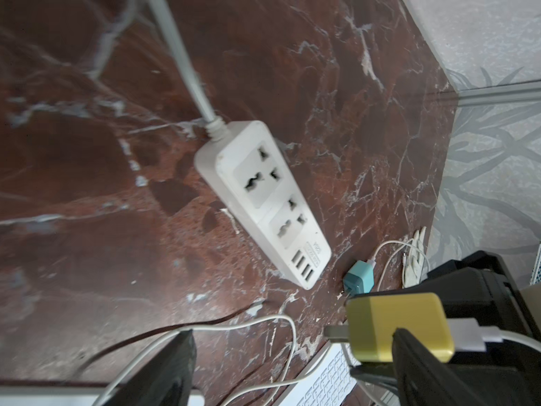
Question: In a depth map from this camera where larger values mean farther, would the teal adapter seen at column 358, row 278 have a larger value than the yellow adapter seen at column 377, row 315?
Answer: Yes

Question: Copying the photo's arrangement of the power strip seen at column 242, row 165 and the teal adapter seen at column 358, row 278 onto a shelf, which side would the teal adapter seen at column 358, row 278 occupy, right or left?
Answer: Right

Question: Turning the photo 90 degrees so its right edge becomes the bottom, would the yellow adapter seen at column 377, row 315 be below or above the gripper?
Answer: Below

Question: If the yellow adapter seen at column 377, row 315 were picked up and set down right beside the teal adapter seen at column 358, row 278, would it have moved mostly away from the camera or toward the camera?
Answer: Away from the camera

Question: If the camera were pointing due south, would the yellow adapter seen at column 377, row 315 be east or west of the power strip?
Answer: West

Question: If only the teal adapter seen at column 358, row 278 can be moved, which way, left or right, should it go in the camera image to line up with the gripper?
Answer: Left

